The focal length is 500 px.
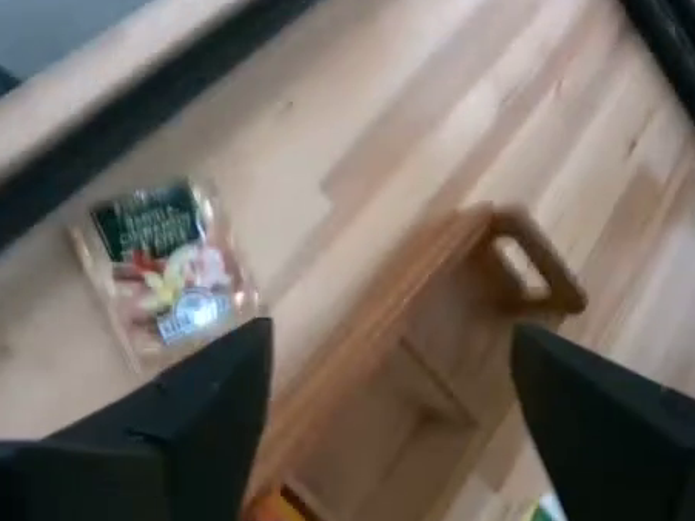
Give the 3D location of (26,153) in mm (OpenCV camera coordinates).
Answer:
(-132, -44, 207)

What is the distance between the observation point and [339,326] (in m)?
0.263

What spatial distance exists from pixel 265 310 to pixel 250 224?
43 mm

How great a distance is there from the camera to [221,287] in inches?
9.32

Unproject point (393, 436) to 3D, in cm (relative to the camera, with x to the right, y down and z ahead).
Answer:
(2.4, 9.3, 26.2)

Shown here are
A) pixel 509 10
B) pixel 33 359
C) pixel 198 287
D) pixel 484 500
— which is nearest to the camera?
pixel 33 359

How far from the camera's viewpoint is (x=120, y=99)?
0.214 m

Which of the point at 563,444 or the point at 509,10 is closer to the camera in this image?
the point at 563,444

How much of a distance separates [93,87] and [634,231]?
0.385 m

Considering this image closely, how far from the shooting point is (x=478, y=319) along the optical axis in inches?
11.72

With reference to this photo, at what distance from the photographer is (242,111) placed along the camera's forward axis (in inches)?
10.01

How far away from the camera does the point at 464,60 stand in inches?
12.96

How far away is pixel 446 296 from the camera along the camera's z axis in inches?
11.48

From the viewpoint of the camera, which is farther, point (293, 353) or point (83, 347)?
point (293, 353)

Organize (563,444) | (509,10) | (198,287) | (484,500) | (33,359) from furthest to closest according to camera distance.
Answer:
(509,10) > (484,500) > (198,287) > (33,359) > (563,444)

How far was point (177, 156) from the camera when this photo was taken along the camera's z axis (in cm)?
23.7

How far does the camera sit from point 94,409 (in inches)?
8.17

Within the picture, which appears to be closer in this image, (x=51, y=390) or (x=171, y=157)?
(x=51, y=390)

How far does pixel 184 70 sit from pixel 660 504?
0.236m

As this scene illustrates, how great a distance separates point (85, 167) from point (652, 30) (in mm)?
457

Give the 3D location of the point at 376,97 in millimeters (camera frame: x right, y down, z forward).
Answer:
(17, -96, 293)

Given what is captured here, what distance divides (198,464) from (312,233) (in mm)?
201

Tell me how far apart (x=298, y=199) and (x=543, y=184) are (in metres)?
0.187
